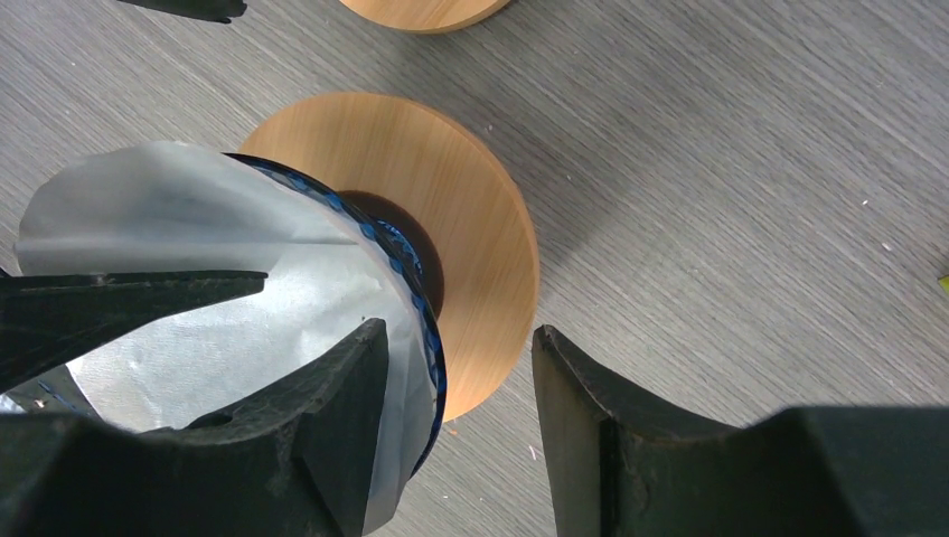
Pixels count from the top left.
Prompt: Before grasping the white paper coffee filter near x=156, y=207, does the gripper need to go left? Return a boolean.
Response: True

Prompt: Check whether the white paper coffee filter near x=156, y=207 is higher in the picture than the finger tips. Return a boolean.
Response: True

